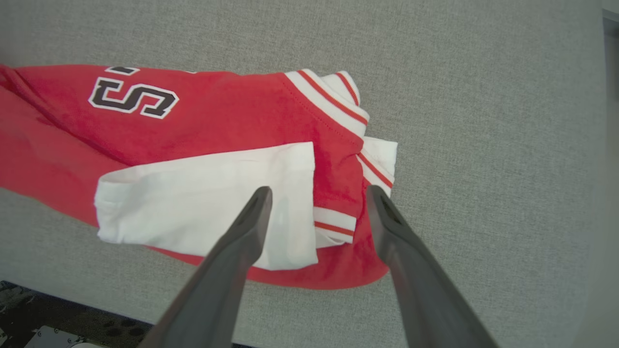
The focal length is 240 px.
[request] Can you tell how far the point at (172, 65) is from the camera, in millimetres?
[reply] 181 millimetres
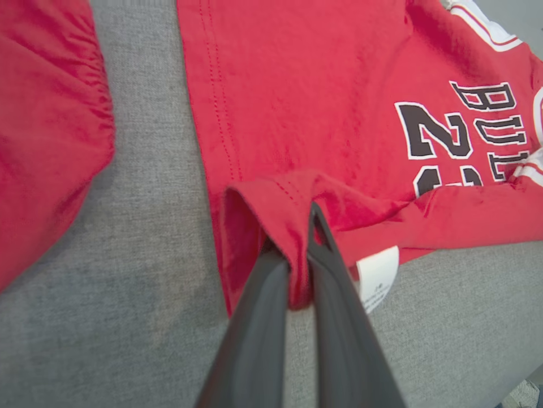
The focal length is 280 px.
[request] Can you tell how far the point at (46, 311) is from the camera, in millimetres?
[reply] 100 millimetres
